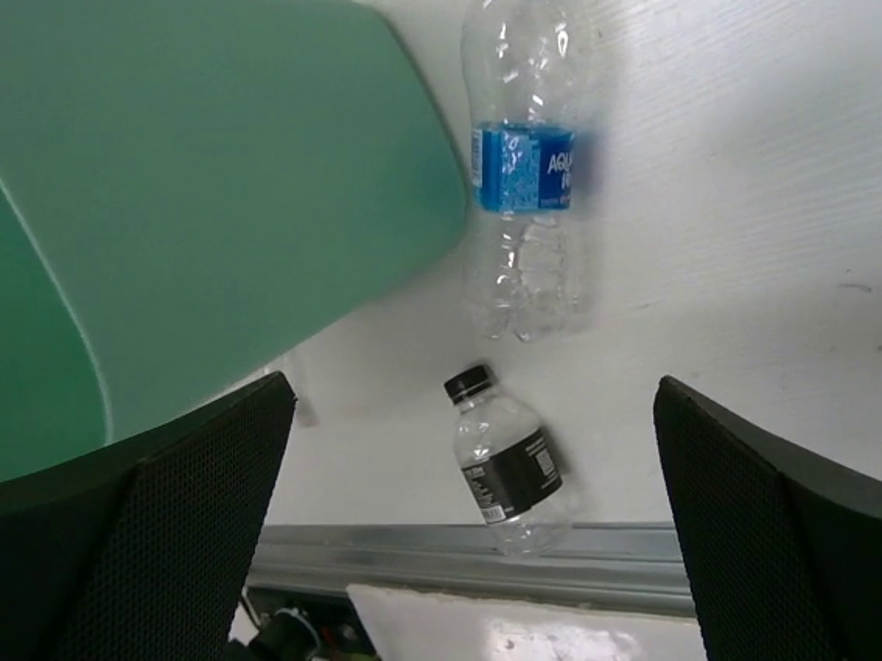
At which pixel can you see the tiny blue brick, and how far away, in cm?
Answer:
I don't see any tiny blue brick in this image.
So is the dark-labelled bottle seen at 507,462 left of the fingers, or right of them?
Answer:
right
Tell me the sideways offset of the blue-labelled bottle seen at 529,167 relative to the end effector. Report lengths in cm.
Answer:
right 2.1cm
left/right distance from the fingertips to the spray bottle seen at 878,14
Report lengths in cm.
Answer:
I'd need a view that shows the spray bottle, and this one doesn't.
